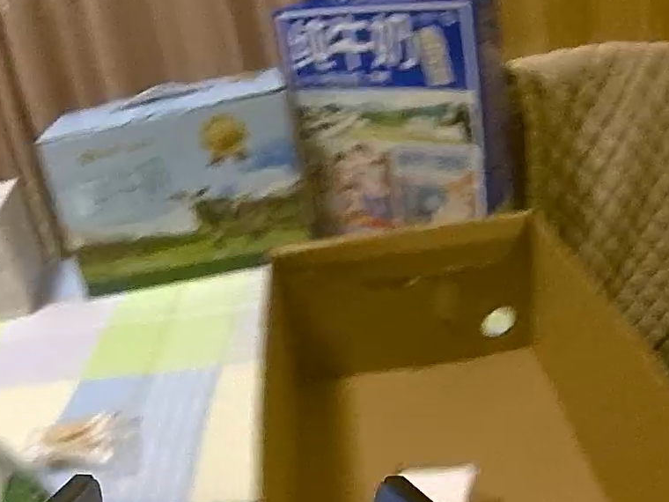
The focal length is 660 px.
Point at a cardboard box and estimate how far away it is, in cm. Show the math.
Position in the image: (184, 180)
Endpoints: (56, 208), (298, 156)
Apparent size = sqrt((298 - 56)**2 + (208 - 156)**2) = 248 px
True size ~ 26.8 cm
Depth = focal length * true size / apparent size = 660 * 26.8 / 248 = 71.3 cm
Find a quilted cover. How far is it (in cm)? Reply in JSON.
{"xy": [648, 144], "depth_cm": 66.4}
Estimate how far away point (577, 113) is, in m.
0.661
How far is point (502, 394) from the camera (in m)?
0.489
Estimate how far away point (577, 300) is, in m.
0.395
